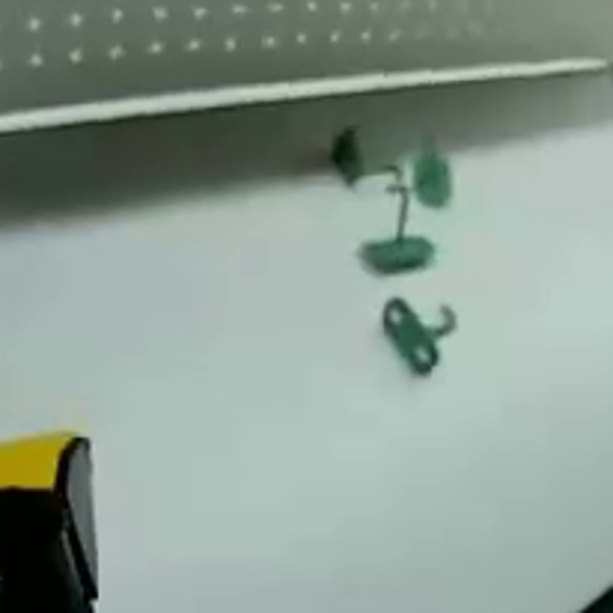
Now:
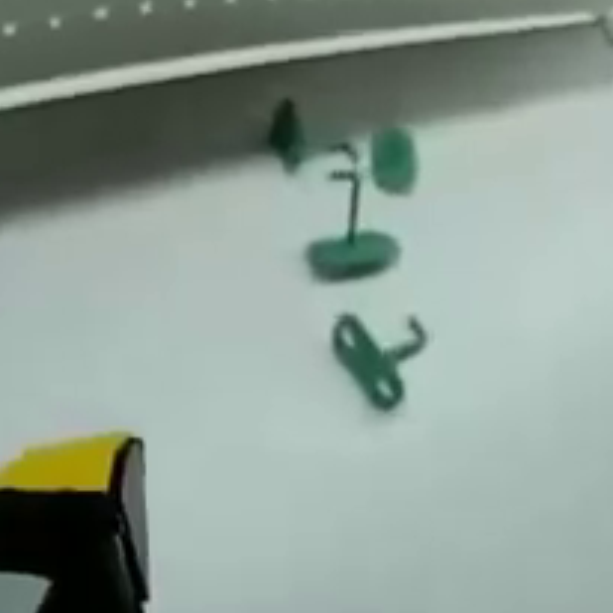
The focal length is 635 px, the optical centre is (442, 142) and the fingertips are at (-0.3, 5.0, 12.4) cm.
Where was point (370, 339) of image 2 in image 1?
[414, 316]
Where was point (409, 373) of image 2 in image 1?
[444, 347]
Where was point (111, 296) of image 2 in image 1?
[201, 278]
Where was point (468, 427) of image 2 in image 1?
[490, 395]
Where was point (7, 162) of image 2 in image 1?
[108, 164]
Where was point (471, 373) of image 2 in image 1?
[498, 359]
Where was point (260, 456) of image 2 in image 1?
[320, 410]
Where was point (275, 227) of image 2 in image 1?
[335, 229]
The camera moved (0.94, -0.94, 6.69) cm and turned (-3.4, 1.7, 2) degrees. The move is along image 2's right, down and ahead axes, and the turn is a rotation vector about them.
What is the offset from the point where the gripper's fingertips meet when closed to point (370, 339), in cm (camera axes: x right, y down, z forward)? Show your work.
Match in image 1: (414, 316)
Lens distortion: small
Without the rotation = (414, 316) rotated by (3.4, -1.7, -2) degrees = (401, 278)
Disparity in y = 278 - 339 = -61 px
Pixels from centre = 278 - 142 = 136 px
Depth = (focal length * move down - pixels from centre * move ahead) / disparity = (635 * (-0.94) - 136 * 6.69) / (-61) = (-596.9 - 909.84) / (-61) = -1506.74 / (-61) = 24.7 cm
Right of the camera ~ -2.9 cm
Down from the camera ~ 8.0 cm
From the fingertips = (right, down, depth) - fingertips = (-2.9, 8.0, 24.7) - (-0.3, 5.0, 12.4) = (-2.6, 3.0, 12.3) cm
If I closed now, would that point be between the fingertips? no
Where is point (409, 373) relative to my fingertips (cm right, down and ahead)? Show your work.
Match in image 1: (444, 347)
Lens distortion: small
Without the rotation = (444, 347) rotated by (3.4, -1.7, -2) degrees = (432, 306)
Disparity in y = 306 - 373 = -67 px
Pixels from centre = 306 - 142 = 164 px
Depth = (focal length * move down - pixels from centre * move ahead) / disparity = (635 * (-0.94) - 164 * 6.69) / (-67) = (-596.9 - 1097.16) / (-67) = -1694.06 / (-67) = 25.3 cm
Right of the camera ~ -1.4 cm
Down from the camera ~ 9.7 cm
From the fingertips = (right, down, depth) - fingertips = (-1.4, 9.7, 25.3) - (-0.3, 5.0, 12.4) = (-1.1, 4.7, 12.9) cm
If I closed now, would that point be between the fingertips? no
